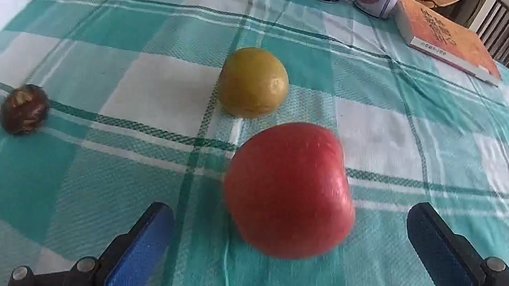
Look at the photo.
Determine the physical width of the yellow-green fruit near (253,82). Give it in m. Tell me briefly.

Just about 0.047 m.

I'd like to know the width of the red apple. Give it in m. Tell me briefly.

Probably around 0.055 m.

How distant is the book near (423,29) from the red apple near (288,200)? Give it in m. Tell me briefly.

approx 0.371 m

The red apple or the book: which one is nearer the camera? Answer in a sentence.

The red apple is closer to the camera.

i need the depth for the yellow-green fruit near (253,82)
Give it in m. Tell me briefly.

0.171 m.

